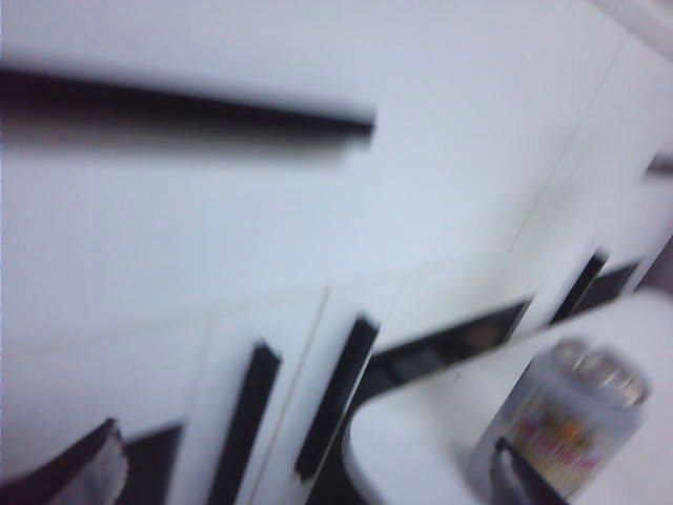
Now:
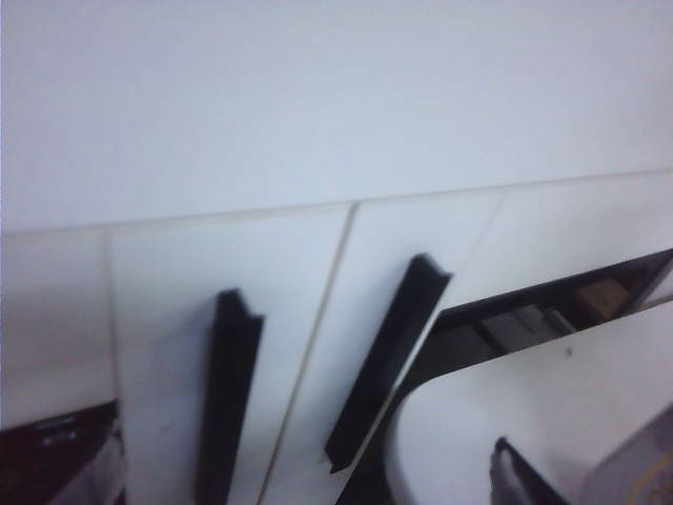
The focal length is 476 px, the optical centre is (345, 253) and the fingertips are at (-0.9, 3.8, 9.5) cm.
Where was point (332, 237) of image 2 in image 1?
[315, 305]
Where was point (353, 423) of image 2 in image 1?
[318, 440]
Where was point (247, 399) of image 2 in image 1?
[260, 419]
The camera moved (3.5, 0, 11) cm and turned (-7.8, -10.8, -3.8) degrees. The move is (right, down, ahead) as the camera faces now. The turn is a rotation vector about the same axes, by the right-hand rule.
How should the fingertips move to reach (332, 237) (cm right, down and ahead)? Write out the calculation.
In image 1: (315, 305)
Lens distortion: small
With the camera's turn undone = (315, 305) rotated by (7.8, 10.8, 3.8) degrees = (404, 241)
Parallax in x = 404 - 332 = 72 px
Pixels from centre = 404 - 345 = 59 px
Depth = (focal length · move right - pixels from centre · move ahead) / parallax = (476 · 3.5 - 59 · 11) / 72 = (1666 - 649) / 72 = 1017 / 72 = 14.1 cm
Right of the camera = (x - centre x) · depth / focal length = (332 - 345) · 14.1 / 476 = -0.4 cm
Down from the camera = (y - centre y) · depth / focal length = (237 - 253) · 14.1 / 476 = -0.5 cm
Offset = (right, down, depth) - fingertips = (-0.4, -0.5, 14.1) - (-0.9, 3.8, 9.5) = (0.5, -4.3, 4.6) cm
Is that point where the fingertips would close? no
